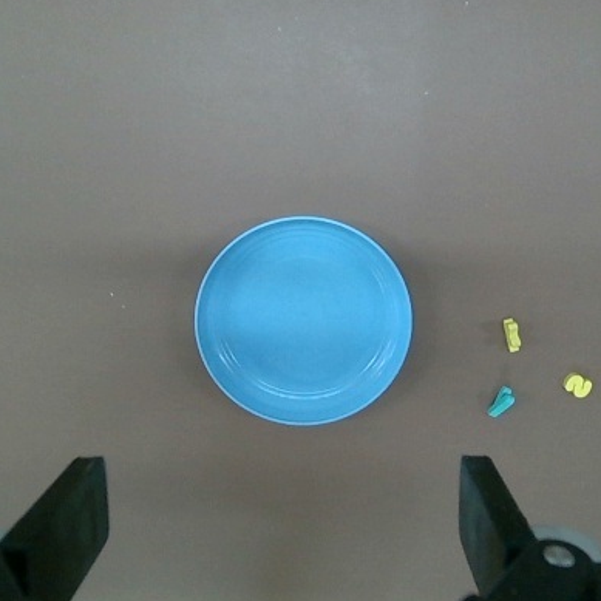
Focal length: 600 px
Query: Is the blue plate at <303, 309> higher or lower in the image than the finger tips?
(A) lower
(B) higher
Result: (B) higher
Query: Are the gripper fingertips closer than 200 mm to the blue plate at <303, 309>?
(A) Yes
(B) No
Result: (B) No
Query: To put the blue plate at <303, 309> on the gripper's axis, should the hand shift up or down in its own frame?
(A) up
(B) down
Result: (B) down
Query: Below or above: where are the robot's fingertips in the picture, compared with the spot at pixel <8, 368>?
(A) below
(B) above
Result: (A) below
